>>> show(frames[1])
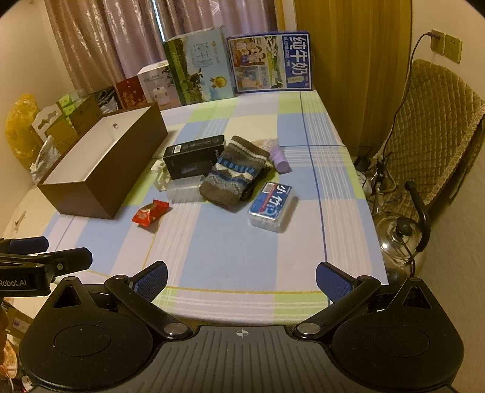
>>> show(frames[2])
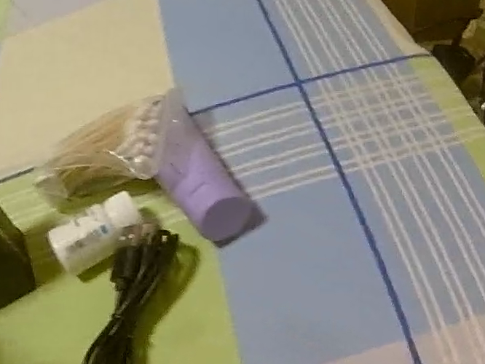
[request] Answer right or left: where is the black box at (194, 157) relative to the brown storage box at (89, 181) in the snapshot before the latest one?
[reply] Right
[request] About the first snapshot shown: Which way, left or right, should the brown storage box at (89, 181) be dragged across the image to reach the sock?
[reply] Right
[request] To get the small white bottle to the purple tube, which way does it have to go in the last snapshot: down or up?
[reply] Up
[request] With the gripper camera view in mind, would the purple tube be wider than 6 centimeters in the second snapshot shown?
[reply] No
